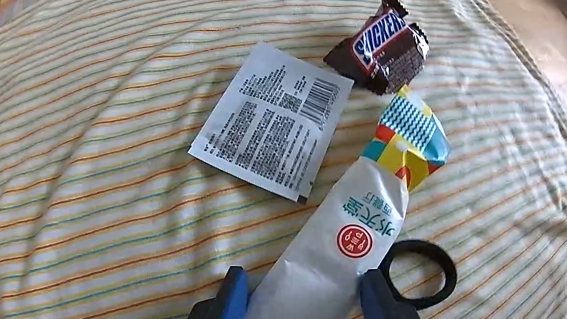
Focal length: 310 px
In the real world, how wide is the small printed sachet (centimeters)? Format: JSON
Answer:
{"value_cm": 6.0}
Depth reading at the small printed sachet (centimeters)? Format: JSON
Answer:
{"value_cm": 14.8}
The long white wet-wipe packet near (300, 308) and the small printed sachet near (272, 126): distance (centimeters)? Format: JSON
Answer:
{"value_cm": 8.5}
